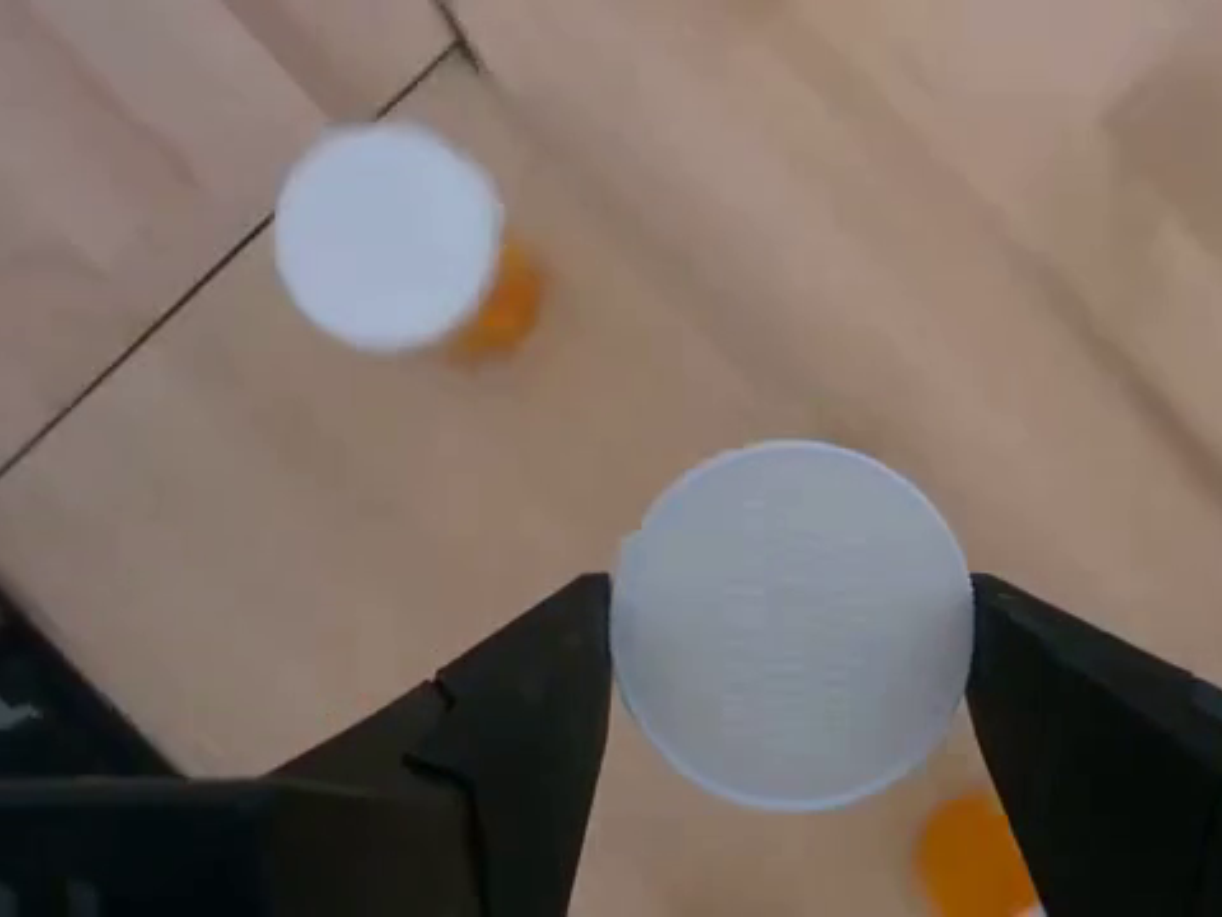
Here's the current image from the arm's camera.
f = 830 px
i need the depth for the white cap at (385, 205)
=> 16.4 centimeters or so.
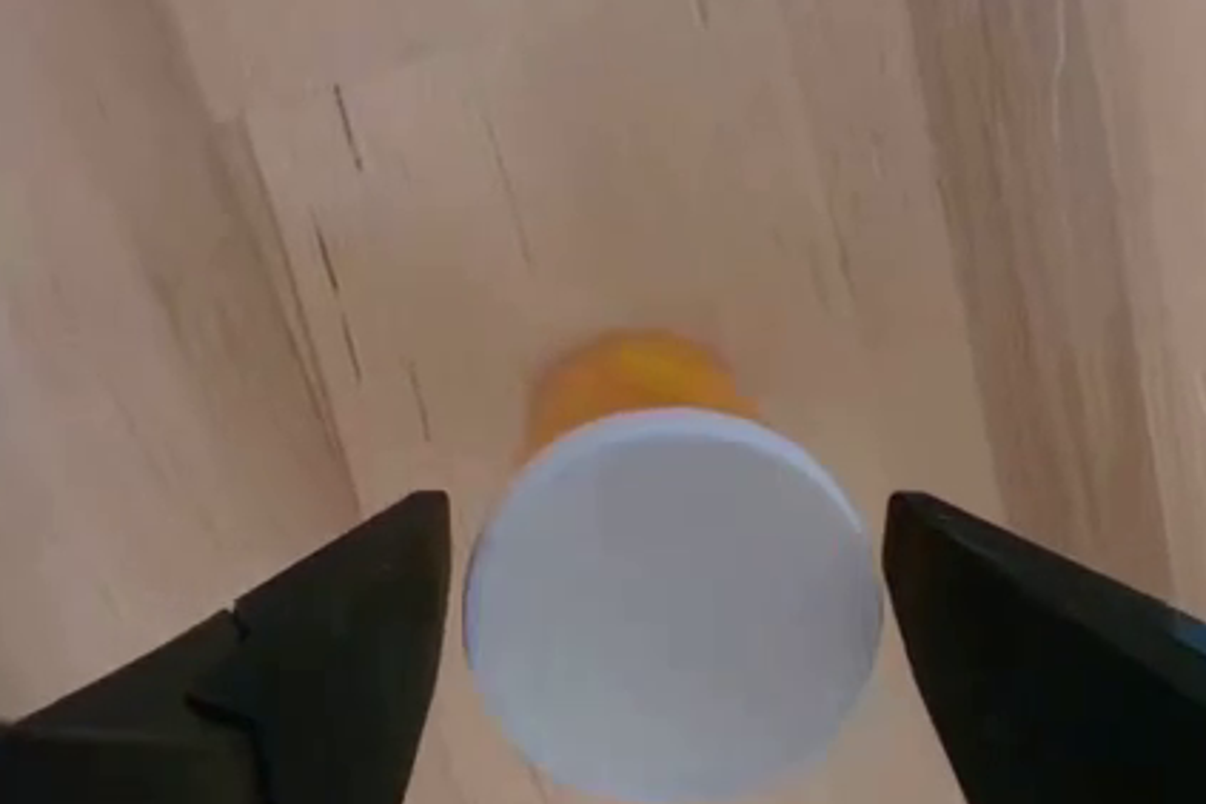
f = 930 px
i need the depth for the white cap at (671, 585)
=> 9.2 centimeters or so.
